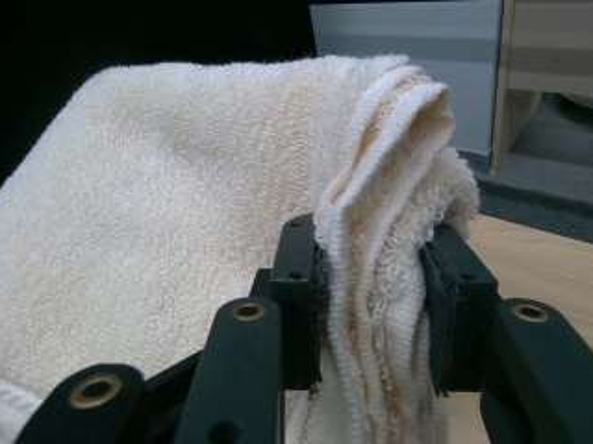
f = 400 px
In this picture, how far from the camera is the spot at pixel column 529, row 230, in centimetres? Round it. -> About 43cm from the camera.
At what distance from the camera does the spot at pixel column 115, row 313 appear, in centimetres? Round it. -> 13cm from the camera.
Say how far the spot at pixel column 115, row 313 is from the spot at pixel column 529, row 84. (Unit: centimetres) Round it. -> About 140cm, straight-line.
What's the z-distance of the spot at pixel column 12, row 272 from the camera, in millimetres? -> 149mm.
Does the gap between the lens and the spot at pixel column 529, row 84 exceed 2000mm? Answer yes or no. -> No.
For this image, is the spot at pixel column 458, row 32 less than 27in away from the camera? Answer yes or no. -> No.
